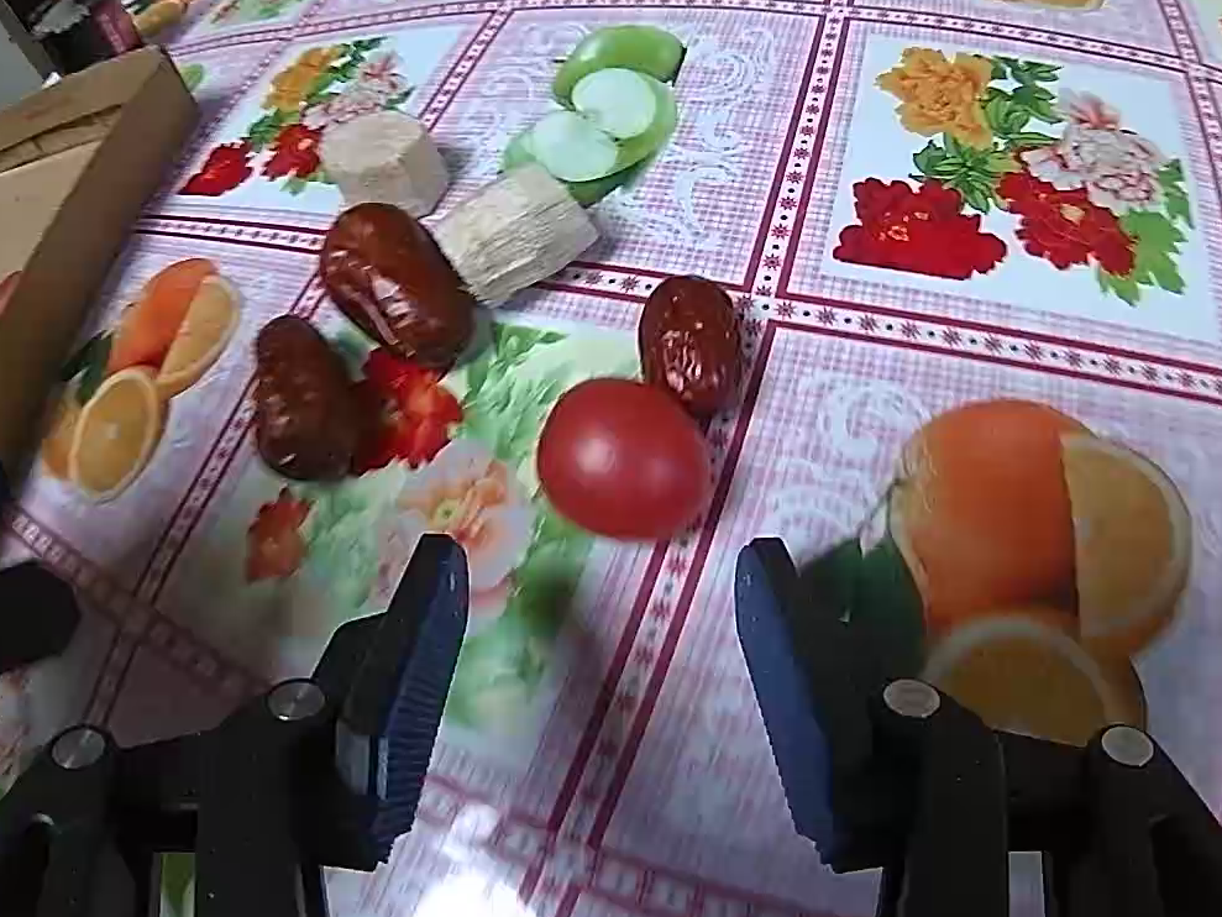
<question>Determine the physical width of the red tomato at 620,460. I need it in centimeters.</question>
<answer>3.1 centimeters</answer>
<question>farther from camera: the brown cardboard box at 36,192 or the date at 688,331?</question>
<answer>the brown cardboard box</answer>
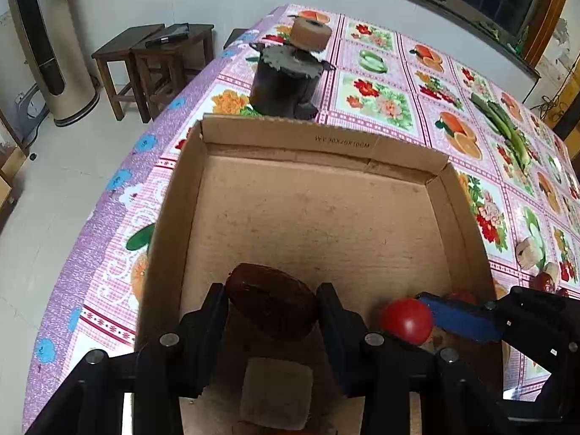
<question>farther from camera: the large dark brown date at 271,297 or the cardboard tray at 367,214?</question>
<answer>the cardboard tray</answer>
